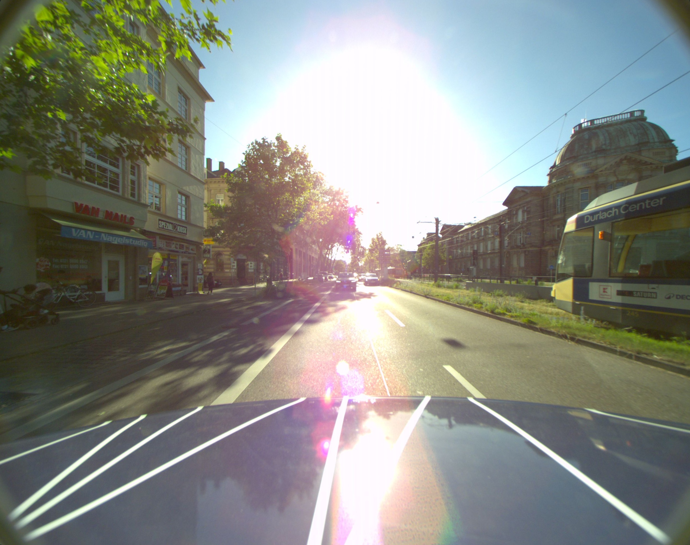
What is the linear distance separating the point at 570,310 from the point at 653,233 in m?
3.10

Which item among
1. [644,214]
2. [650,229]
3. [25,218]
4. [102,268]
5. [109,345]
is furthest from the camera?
[102,268]

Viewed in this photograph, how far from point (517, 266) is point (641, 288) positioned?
181ft

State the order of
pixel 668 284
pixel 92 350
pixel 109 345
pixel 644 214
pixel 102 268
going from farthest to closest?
1. pixel 102 268
2. pixel 109 345
3. pixel 92 350
4. pixel 644 214
5. pixel 668 284

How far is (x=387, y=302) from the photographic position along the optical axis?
13.0m

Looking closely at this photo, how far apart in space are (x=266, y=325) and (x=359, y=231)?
168ft

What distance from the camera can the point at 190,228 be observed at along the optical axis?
55.1 ft

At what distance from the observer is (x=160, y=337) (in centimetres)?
670

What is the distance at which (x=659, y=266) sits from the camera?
498 centimetres

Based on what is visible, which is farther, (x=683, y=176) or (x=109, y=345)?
(x=109, y=345)

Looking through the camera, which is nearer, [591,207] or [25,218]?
[591,207]

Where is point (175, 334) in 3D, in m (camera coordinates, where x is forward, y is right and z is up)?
(7.03, -4.94, -1.72)

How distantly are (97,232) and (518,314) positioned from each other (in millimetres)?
16072

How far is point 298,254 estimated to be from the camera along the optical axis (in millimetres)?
59623

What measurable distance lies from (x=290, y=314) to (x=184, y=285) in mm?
11629

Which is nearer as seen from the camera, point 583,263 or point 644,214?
point 644,214

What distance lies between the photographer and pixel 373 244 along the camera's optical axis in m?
44.9

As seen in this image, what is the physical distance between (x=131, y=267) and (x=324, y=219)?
35.1 ft

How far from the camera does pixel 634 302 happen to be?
490cm

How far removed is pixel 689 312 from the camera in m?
4.12

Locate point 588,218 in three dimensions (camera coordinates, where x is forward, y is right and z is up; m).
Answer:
(5.89, 5.90, 1.38)

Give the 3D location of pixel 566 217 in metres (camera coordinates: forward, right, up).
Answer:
(6.83, 6.19, 1.63)

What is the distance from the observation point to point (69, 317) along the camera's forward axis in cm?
873
